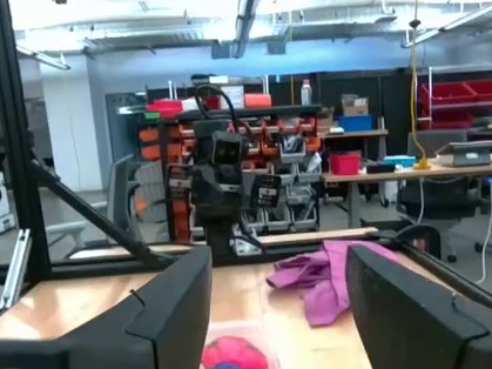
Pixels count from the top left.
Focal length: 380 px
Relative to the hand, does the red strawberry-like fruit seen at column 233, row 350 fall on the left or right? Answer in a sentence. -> Relative to my fingers, the red strawberry-like fruit seen at column 233, row 350 is on my left.
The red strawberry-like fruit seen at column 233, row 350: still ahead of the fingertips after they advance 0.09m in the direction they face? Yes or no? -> Yes.
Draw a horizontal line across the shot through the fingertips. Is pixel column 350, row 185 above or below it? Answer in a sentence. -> In the shot, pixel column 350, row 185 is above the fingertips.
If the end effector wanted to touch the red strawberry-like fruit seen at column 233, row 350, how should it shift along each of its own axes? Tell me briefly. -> Move the gripper 0.019m to the left, 0.232m down and 0.215m forward.
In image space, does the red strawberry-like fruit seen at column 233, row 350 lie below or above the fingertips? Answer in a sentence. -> In the image, the red strawberry-like fruit seen at column 233, row 350 is below the fingertips.
